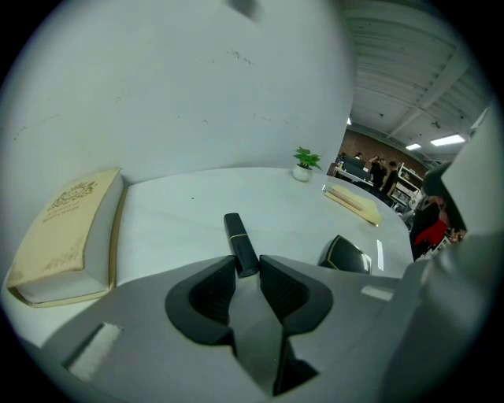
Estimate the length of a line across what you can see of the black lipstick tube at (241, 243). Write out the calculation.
Physical size ≈ 2.1 cm
Edge pixels: (231, 247), (250, 241)
Size in pixels = sqrt((250 - 231)^2 + (247 - 241)^2) = 20 px
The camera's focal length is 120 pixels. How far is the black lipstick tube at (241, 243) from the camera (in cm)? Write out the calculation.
Depth = focal length * physical size / size in pixels = 120 * 2.1 / 20 = 12.6 cm
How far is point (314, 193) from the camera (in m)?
0.303
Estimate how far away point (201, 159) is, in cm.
28.7
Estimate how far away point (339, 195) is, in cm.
28.6
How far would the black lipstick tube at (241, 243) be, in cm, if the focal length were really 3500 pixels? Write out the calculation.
Depth = focal length * physical size / size in pixels = 3500 * 2.1 / 20 = 367.5 cm
